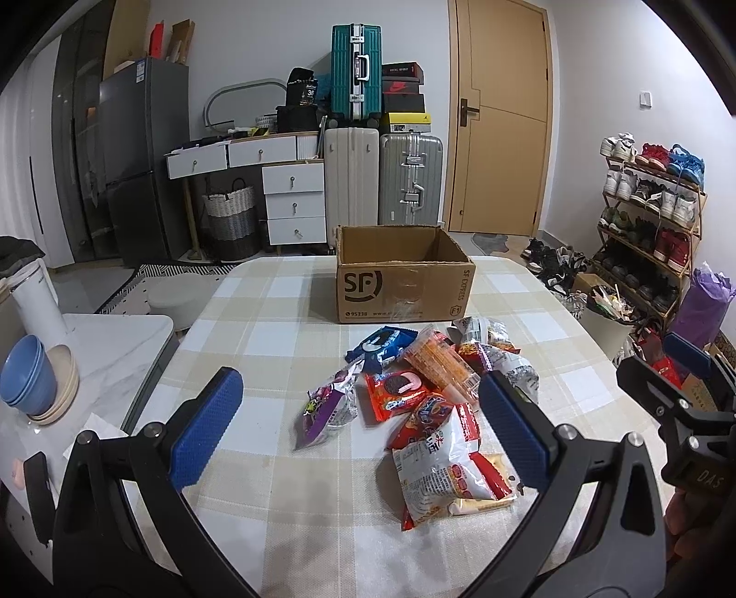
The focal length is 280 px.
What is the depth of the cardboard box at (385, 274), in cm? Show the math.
Actual size: about 21.2 cm
Opposite edges: (336, 274), (474, 274)
Size in pixels = 474 - 336 = 138 px
Distance = focal length * actual size / size in pixels = 280 * 21.2 / 138 = 43.0 cm
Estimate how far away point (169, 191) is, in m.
1.717
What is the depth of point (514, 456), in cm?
6.8
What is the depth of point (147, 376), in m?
0.472
